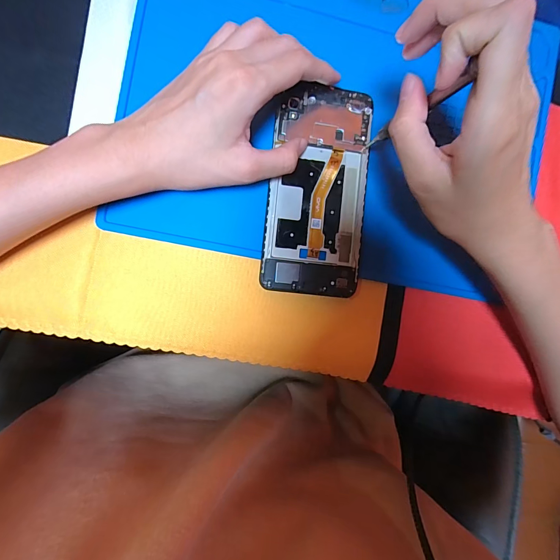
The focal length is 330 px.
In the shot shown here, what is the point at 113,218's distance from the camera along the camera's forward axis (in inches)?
9.08

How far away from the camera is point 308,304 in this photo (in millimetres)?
247

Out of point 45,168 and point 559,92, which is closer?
point 45,168

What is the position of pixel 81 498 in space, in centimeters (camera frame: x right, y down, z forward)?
(-11.6, 12.7, 19.4)

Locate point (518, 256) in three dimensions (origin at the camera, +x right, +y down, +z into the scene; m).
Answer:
(0.143, -0.014, 0.200)

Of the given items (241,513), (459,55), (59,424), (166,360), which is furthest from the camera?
(166,360)

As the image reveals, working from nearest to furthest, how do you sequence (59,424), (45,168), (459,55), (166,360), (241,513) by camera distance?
(459,55) → (45,168) → (241,513) → (59,424) → (166,360)

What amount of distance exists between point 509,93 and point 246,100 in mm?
126

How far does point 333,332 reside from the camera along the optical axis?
0.246m

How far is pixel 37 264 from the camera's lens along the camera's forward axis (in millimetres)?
225

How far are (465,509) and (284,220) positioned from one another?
0.471 m

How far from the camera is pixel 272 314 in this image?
0.245 metres

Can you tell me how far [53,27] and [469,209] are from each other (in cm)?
29.2

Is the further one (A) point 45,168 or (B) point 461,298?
(B) point 461,298

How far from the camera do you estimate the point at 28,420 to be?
251 millimetres

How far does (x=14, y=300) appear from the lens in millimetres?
226

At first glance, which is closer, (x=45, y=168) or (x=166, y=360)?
(x=45, y=168)

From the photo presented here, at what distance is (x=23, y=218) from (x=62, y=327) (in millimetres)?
81

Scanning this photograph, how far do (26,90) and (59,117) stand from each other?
2.7cm

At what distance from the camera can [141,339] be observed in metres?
0.236

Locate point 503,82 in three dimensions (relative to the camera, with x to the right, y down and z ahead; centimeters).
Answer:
(9.2, -8.1, 13.7)

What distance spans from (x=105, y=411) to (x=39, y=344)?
0.497 ft

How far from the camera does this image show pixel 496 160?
0.156m
